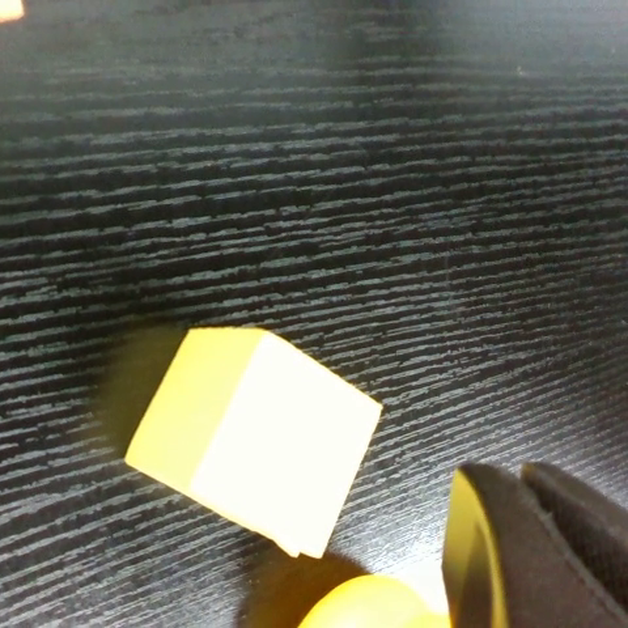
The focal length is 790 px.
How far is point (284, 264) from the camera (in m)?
0.212
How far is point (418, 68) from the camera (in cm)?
23.7
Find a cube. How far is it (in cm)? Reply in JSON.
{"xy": [251, 428], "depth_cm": 16.0}
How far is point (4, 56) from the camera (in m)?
0.181
